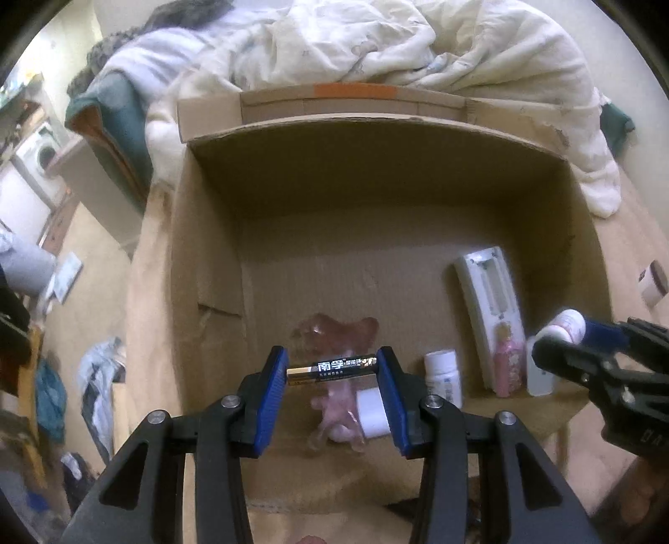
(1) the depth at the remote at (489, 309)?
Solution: 18.2 cm.
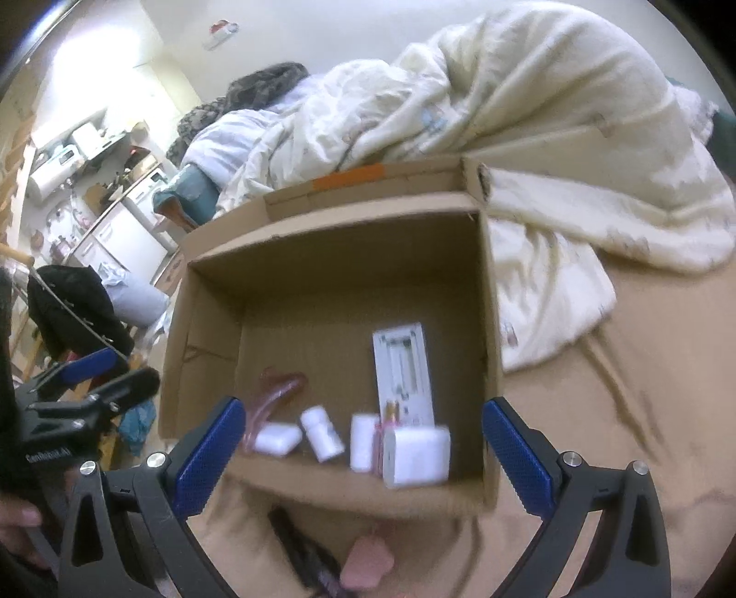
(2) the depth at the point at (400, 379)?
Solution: 23.0 cm.
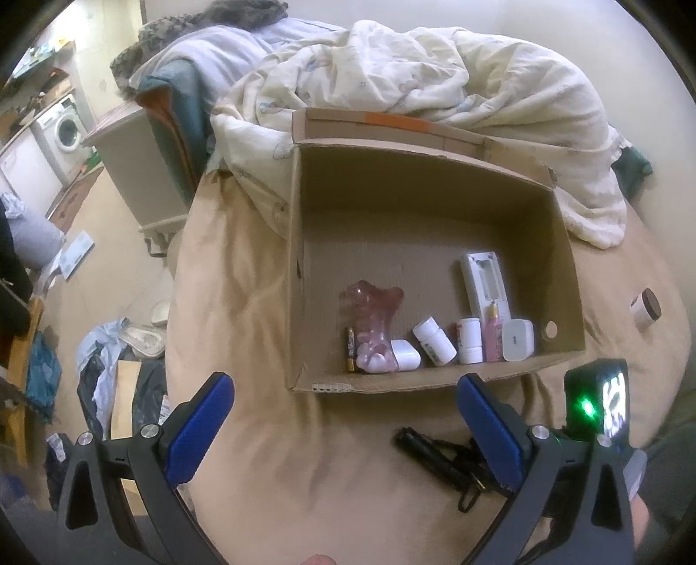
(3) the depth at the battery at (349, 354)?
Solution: 25.1 cm.
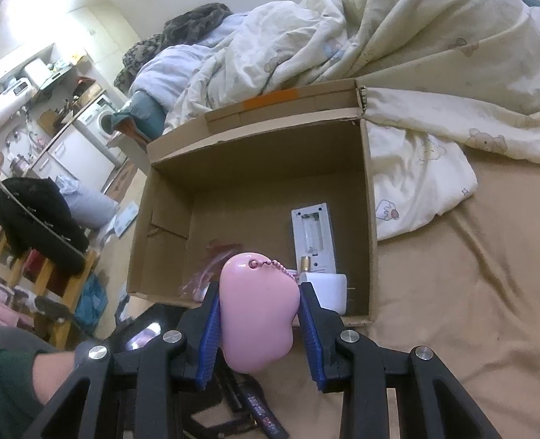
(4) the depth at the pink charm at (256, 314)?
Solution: 11.0 cm.
